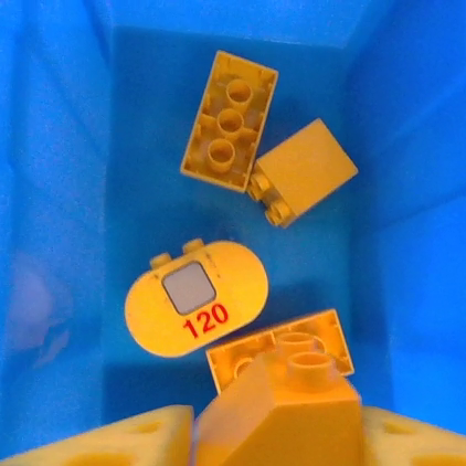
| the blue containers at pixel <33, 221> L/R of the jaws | left |
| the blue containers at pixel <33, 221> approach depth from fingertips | 44 mm |
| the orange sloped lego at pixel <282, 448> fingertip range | 20 mm |
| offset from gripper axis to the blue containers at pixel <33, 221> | 68 mm left, then 23 mm up |
